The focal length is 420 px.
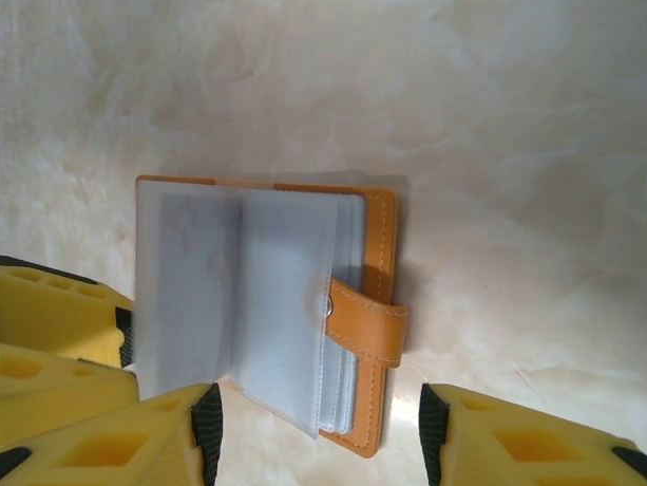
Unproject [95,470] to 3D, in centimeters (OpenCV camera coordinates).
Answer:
(-3.3, 3.3, 5.8)

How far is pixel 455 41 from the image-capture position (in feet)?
0.449

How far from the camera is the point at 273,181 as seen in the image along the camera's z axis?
0.616ft

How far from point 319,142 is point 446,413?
0.404 ft

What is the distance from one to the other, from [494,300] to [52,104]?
358 millimetres

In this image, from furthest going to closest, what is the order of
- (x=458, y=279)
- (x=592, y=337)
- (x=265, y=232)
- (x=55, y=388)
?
(x=265, y=232)
(x=458, y=279)
(x=592, y=337)
(x=55, y=388)

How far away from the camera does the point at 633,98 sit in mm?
110

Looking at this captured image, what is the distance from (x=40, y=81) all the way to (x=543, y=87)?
1.240 ft

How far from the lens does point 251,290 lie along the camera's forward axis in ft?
0.574

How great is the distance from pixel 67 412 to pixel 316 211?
0.096 metres

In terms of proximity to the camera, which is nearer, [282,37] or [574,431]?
[574,431]

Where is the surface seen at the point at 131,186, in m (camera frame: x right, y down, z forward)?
(-0.122, -0.036, 0.261)

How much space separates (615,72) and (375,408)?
0.131 m

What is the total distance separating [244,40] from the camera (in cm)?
19.5

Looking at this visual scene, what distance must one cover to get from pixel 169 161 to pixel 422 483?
7.96 inches

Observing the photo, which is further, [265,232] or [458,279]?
[265,232]

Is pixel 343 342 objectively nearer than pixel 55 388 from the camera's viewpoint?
No

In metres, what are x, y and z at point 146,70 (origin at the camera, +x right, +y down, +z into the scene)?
(-0.105, -0.103, 0.245)

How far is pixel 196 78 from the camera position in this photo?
21.7cm

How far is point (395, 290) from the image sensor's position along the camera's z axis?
0.154 meters

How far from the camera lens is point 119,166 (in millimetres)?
269

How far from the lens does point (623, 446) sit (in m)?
0.063

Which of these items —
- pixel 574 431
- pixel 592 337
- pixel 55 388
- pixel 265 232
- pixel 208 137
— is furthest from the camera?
pixel 208 137
